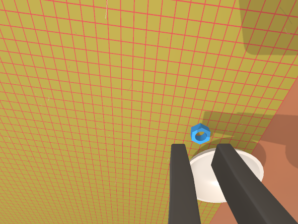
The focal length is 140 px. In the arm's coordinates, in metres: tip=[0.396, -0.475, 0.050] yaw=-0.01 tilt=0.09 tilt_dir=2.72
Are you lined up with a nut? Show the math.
Nut: at (201, 137)
Where the gripper would land: (189, 119)
Gap right in the picture ≈ 0.012 m
Gap up in the picture ≈ -0.018 m
Picture right, in the arm's axes = (cos(yaw), sin(yaw)) = (cos(-0.01), sin(-0.01)) = (1.000, -0.010)
Picture up, in the arm's axes = (-sin(yaw), cos(yaw)) = (0.010, 1.000)
Move = gap right × picture right + gap up × picture up = 0.012 × (1.000, -0.010) + (-0.018) × (0.010, 1.000) = (0.012, -0.018) m
Goal = tip + move = (0.396, -0.475) + (0.012, -0.018) = (0.408, -0.493) m
Length of the move = √(0.012² + (-0.018)²) = 0.022 m
Lined up (within 0.02 m)? 0.022 ≥ 0.02, so no
